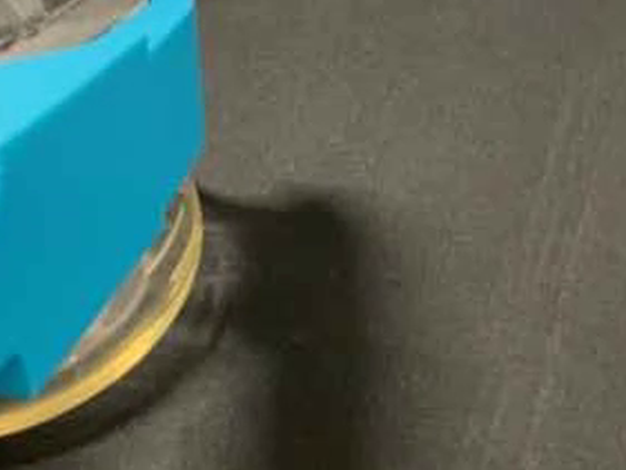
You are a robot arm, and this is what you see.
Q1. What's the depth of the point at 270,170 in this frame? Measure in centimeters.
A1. 23.5

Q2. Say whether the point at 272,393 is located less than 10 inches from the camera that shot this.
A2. yes

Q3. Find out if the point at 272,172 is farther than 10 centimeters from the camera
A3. yes

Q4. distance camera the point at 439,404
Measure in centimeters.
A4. 18.0

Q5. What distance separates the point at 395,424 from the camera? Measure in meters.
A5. 0.179

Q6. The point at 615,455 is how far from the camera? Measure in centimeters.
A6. 16.7

